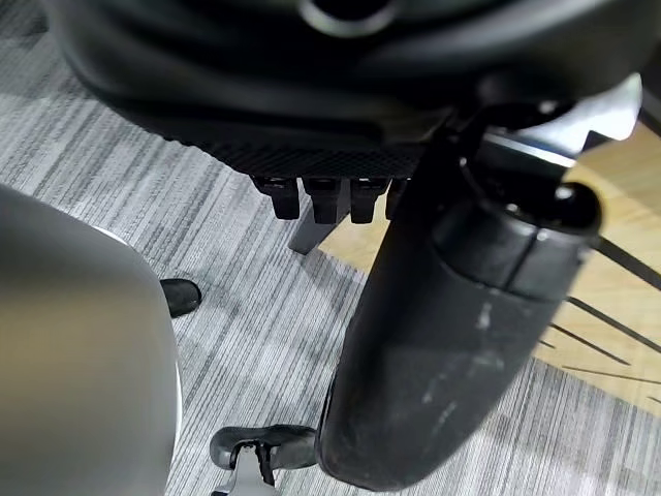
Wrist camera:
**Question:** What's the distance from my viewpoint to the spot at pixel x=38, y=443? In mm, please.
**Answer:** 82

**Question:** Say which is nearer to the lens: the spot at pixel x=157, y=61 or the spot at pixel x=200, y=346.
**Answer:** spot at pixel x=157, y=61

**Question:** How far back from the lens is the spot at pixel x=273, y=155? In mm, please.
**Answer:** 76

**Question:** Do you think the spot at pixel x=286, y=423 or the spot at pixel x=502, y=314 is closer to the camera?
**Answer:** spot at pixel x=502, y=314

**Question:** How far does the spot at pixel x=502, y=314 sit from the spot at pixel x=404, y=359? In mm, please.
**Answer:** 20

